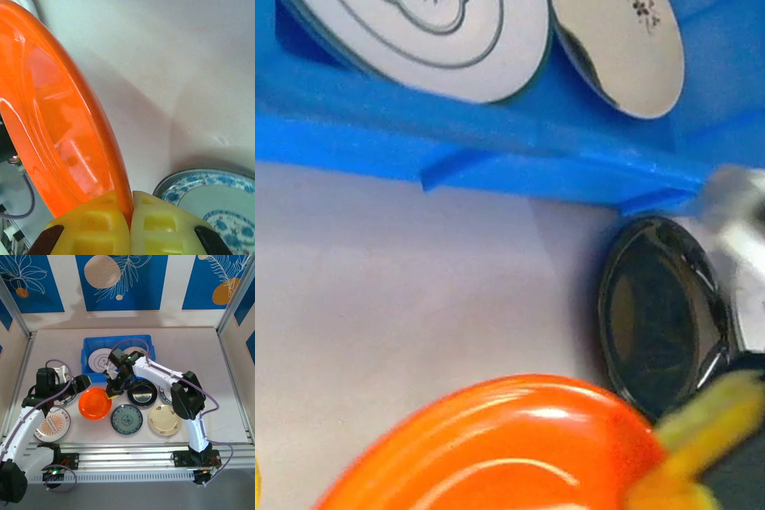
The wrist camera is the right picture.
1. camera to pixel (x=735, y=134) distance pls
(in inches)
16.0 in
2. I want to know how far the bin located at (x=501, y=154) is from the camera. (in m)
0.222 m
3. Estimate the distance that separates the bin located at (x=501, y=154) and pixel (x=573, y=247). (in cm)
14.3 cm
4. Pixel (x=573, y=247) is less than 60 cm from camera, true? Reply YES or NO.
YES
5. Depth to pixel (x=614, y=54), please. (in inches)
16.0 in
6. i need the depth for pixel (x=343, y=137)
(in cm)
21.0 cm
